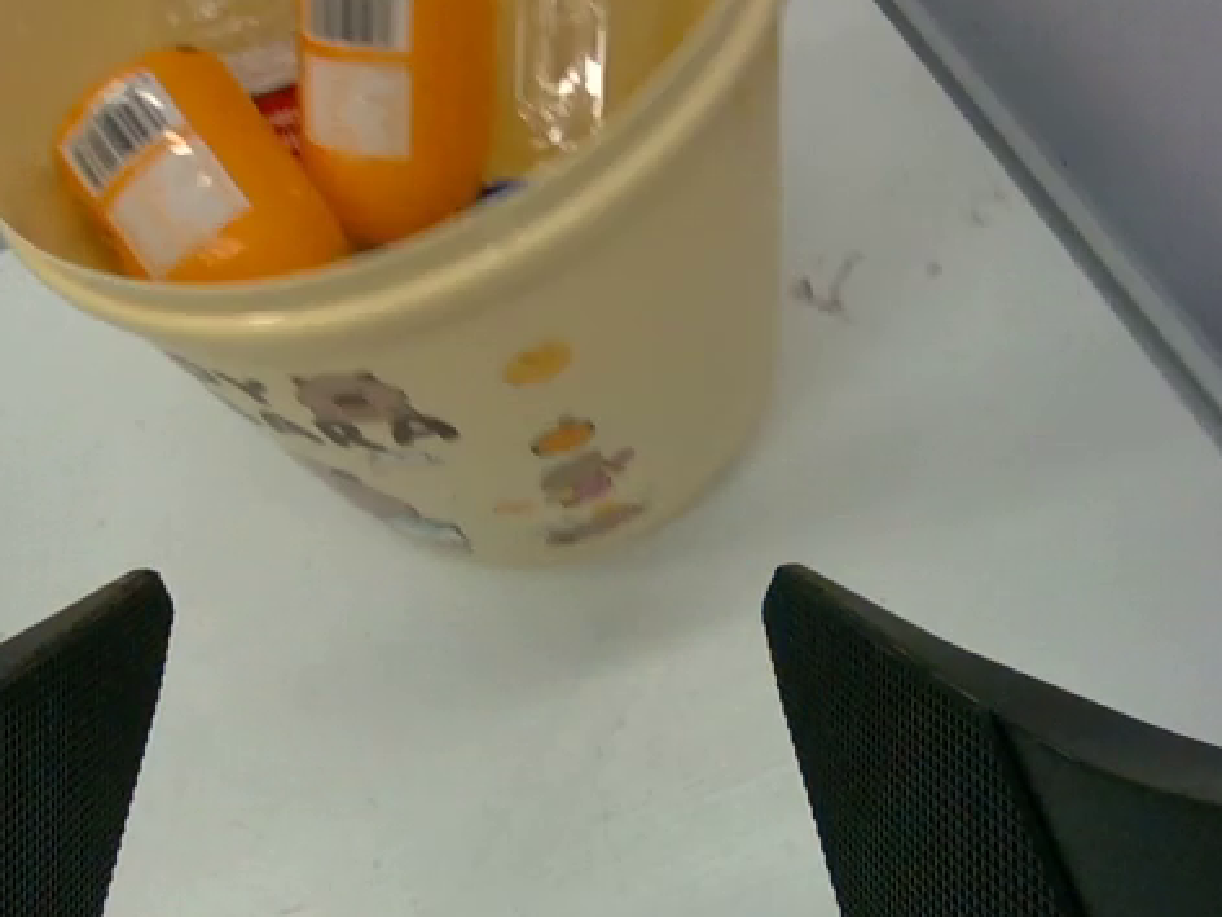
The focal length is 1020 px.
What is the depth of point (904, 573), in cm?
39.2
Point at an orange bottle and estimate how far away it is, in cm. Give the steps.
Location: (192, 190)
Opposite edges: (111, 247), (274, 132)
Apparent size = sqrt((274 - 111)^2 + (247 - 132)^2) = 199 px
Actual size: about 5.9 cm
Distance from the camera = focal length * actual size / apparent size = 1020 * 5.9 / 199 = 30.2 cm
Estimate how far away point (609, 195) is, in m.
0.22
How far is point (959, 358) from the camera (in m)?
0.42
